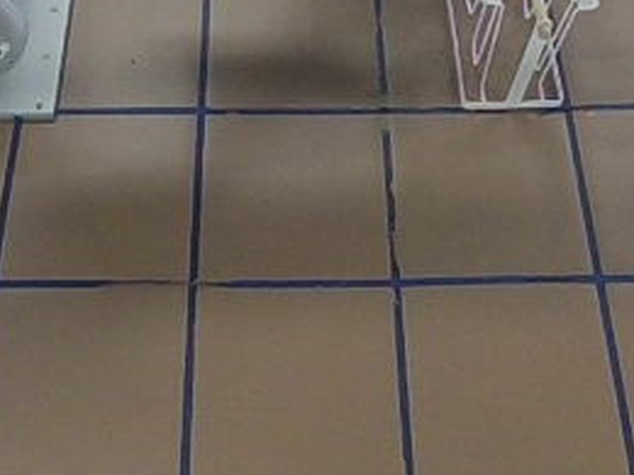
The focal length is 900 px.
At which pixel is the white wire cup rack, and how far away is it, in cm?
(508, 28), 122.7 cm
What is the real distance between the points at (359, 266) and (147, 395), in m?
0.285
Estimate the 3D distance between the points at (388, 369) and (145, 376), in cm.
27.3
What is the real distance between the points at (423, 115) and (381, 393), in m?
0.369
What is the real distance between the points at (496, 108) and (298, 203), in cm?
29.4
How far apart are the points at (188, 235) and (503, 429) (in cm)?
42.3
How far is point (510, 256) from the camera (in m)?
1.074
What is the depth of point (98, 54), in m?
1.227
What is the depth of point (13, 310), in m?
1.049
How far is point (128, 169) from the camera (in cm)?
114.1
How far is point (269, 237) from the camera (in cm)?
108.9
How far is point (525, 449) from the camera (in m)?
0.964
